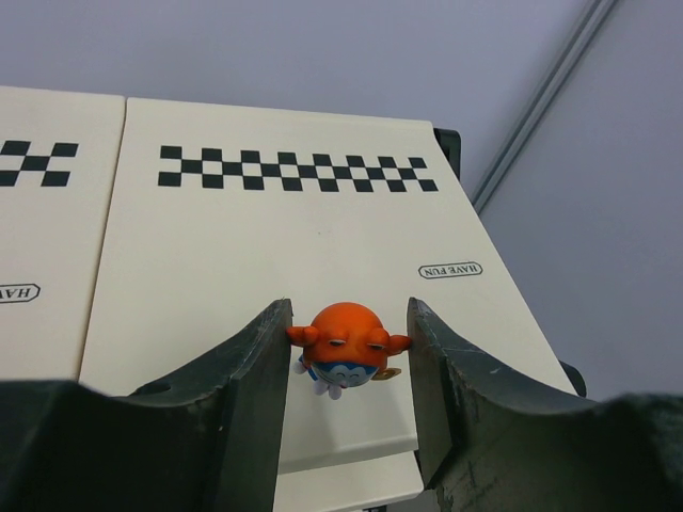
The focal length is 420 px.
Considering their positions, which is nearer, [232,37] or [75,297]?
[75,297]

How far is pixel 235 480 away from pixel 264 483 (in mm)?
26

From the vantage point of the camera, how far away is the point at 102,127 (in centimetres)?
26.0

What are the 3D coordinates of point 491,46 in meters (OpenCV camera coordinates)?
(0.206, -0.301, 0.591)

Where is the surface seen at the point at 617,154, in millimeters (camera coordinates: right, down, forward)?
(388, -147, 591)

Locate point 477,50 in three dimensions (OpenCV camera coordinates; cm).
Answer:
(18.6, -29.4, 59.0)

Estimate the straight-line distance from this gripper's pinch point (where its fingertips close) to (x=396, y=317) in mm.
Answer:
77

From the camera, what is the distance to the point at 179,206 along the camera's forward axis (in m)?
0.236

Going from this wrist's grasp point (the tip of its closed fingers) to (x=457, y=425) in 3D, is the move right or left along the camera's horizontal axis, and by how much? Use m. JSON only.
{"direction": "right", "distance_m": 0.020}

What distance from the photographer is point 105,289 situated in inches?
7.61

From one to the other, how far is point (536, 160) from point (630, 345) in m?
0.330

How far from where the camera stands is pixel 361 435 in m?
0.176

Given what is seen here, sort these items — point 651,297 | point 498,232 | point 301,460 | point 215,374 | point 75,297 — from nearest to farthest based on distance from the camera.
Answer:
point 215,374 < point 301,460 < point 75,297 < point 651,297 < point 498,232

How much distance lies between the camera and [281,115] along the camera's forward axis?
0.310 m

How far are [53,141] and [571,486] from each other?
0.972ft

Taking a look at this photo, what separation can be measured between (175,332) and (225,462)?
131 mm

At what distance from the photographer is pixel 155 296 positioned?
0.648 ft

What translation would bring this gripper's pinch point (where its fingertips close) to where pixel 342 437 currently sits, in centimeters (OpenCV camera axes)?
(-0.3, 5.7, 2.4)

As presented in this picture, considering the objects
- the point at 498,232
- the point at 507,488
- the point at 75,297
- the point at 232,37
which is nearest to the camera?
the point at 507,488

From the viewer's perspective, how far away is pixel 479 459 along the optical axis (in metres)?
0.065

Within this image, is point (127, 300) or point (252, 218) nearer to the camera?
point (127, 300)

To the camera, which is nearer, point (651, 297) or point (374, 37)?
point (374, 37)

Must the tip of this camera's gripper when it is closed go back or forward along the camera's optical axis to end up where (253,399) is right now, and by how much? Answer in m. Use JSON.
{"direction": "back", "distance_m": 0.060}

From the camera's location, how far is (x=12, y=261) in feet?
0.630

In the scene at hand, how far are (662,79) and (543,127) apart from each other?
7.29 inches

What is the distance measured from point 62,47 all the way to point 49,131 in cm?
24.9

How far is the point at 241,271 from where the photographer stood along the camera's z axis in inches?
8.60
